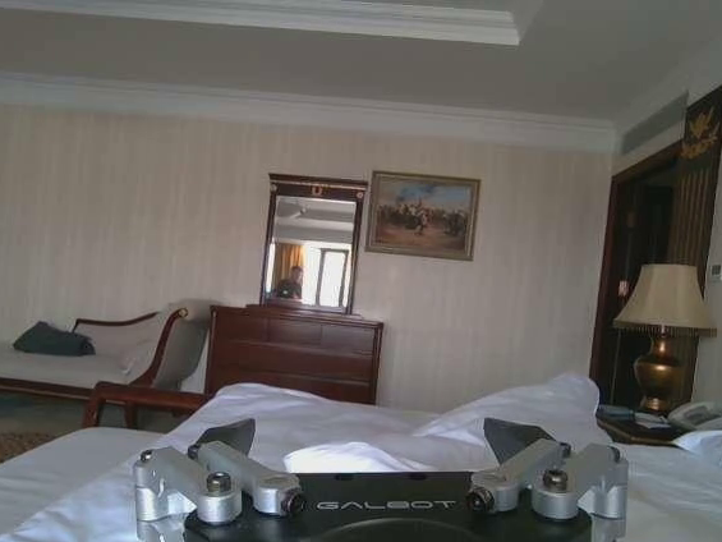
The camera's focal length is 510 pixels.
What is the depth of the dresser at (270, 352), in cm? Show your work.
Physical span ~ 110.1 cm
Edge pixels: (209, 350), (378, 357)
Span in the image = sqrt((378 - 209)**2 + (357 - 350)**2) = 169 px
Distance = focal length * physical span / span in the image = 510 * 110.1 / 169 = 332.3 cm
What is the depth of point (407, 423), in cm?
154.1
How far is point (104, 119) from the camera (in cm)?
375.3
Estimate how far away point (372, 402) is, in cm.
323.1
